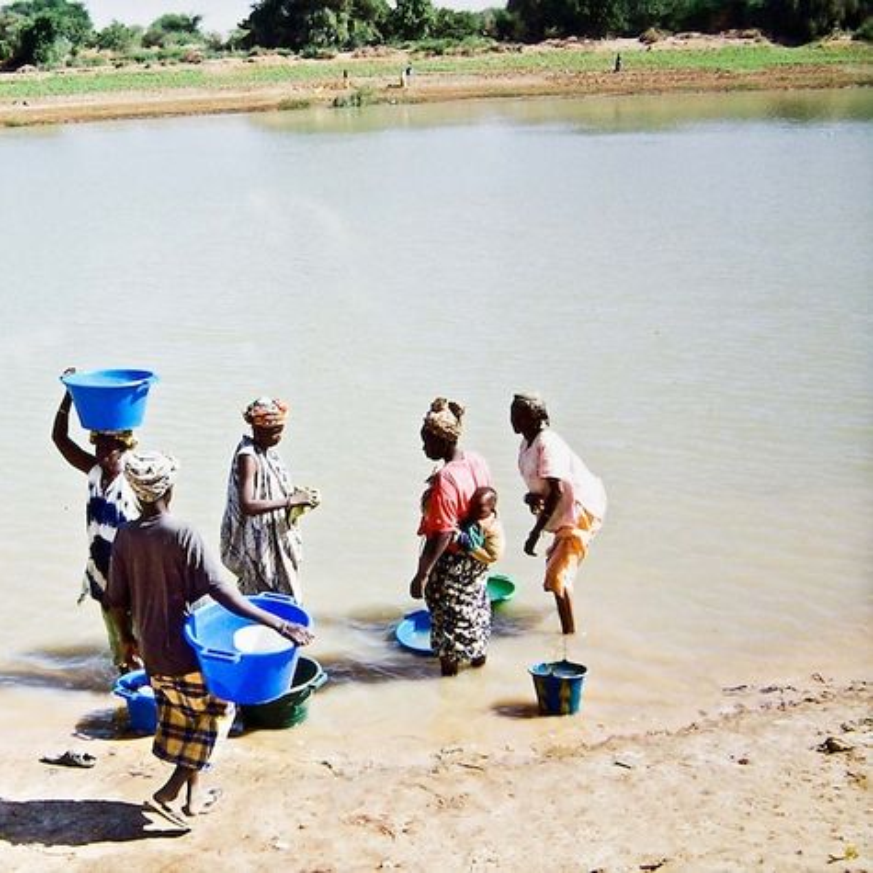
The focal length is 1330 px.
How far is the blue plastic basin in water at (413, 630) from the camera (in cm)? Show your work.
Endpoints: (420, 609), (420, 655)
True size: about 22.5 cm
Size in the image = 655 - 609 = 46 px
Depth = focal length * true size / size in the image = 1330 * 22.5 / 46 = 650.5 cm
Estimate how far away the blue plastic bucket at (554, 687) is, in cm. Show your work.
Endpoints: (528, 670), (587, 670)
True size: about 24.9 cm
Size in the image = 587 - 528 = 59 px
Depth = focal length * true size / size in the image = 1330 * 24.9 / 59 = 561.3 cm
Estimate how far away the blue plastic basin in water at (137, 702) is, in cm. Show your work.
Endpoints: (127, 672), (149, 736)
True size: about 27.7 cm
Size in the image = sqrt((149 - 127)^2 + (736 - 672)^2) = 68 px
Depth = focal length * true size / size in the image = 1330 * 27.7 / 68 = 541.8 cm
